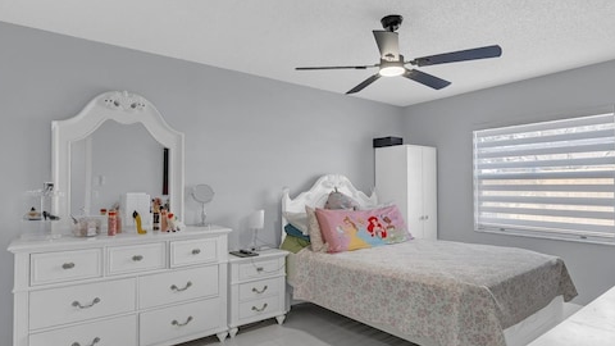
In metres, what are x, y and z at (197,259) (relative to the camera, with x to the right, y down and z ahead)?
(-0.89, 0.70, 3.01)

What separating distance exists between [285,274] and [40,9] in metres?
2.79

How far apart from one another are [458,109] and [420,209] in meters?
1.36

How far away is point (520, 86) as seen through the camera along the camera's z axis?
4.14 metres

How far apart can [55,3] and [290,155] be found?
2.43m

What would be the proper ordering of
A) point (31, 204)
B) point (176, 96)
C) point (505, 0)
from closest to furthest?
point (505, 0), point (31, 204), point (176, 96)

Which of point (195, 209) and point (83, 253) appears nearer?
point (83, 253)

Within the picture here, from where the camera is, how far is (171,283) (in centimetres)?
287

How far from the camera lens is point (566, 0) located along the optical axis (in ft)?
7.67

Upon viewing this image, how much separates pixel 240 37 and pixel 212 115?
92cm

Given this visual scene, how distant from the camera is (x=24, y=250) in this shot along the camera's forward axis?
2336mm

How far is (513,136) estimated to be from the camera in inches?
168

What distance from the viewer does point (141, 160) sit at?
3207mm

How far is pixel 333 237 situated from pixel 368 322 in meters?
0.82

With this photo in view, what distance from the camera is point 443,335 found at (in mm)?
2338

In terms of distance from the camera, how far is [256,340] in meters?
3.15

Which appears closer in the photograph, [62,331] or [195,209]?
[62,331]

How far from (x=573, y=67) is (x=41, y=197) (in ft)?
15.9

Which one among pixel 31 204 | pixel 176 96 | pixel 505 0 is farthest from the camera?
pixel 176 96

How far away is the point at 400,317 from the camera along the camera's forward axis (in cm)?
258

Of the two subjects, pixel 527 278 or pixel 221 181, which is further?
pixel 221 181

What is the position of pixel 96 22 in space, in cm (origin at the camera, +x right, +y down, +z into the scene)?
(-151, -108, 269)

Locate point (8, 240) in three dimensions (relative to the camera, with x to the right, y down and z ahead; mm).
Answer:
(-2129, 480, 2659)
